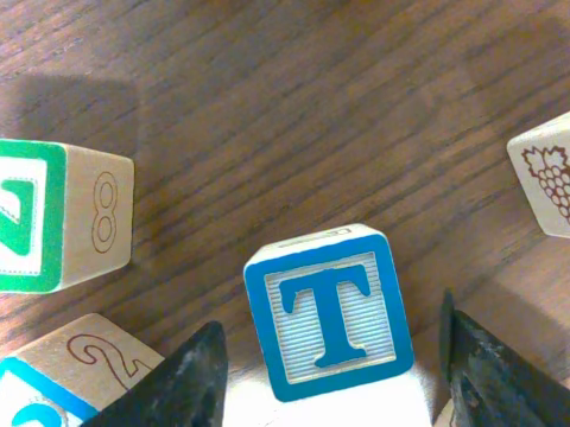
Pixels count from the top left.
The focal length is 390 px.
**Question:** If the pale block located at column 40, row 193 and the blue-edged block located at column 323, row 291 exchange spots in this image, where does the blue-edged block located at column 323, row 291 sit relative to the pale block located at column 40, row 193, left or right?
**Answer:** left

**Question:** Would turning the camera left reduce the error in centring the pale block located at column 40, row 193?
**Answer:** yes

